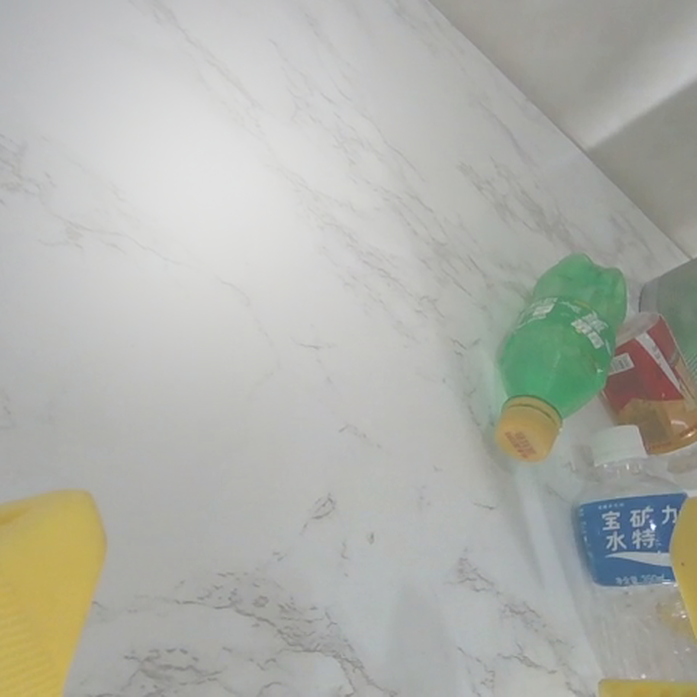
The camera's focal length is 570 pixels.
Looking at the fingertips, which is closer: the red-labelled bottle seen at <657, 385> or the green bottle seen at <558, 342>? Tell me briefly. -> The green bottle.
